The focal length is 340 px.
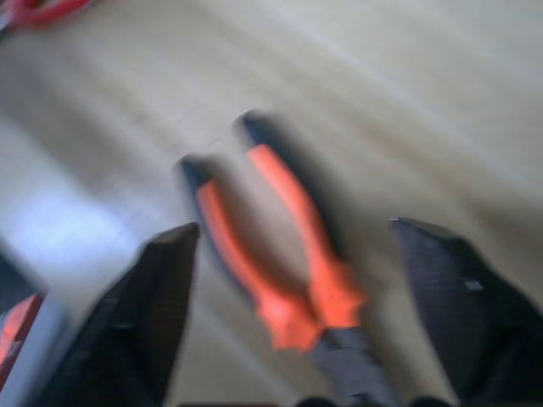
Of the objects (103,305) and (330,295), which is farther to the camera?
(330,295)

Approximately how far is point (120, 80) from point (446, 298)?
0.602 ft

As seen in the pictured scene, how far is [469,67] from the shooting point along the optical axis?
0.15 meters

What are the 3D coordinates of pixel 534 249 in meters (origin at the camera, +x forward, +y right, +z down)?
(0.143, 0.115, 0.020)

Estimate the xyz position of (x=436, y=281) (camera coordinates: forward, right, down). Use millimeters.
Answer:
(80, 41, 19)

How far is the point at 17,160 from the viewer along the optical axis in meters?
0.19

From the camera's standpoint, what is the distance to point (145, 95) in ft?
0.59

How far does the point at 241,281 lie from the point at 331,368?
0.05 m

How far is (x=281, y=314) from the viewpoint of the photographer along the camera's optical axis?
138mm

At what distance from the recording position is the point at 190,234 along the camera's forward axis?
9.6 cm

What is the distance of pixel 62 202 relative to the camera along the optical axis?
0.18m

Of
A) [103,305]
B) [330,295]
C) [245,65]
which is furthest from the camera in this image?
[245,65]

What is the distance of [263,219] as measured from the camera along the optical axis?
16.2 cm

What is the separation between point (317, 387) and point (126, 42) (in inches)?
7.86

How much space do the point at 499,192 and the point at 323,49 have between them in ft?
0.35

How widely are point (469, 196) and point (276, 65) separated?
0.11 meters

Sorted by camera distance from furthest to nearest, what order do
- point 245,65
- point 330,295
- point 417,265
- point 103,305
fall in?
point 245,65 > point 330,295 > point 417,265 > point 103,305

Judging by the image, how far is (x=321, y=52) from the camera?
165 millimetres

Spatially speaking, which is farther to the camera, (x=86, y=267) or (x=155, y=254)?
(x=86, y=267)

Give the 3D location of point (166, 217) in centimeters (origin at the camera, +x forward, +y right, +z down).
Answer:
(17.1, -5.2, 0.7)

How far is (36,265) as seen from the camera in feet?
0.59

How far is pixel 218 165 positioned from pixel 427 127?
0.10 m

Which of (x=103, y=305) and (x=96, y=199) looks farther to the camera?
(x=96, y=199)
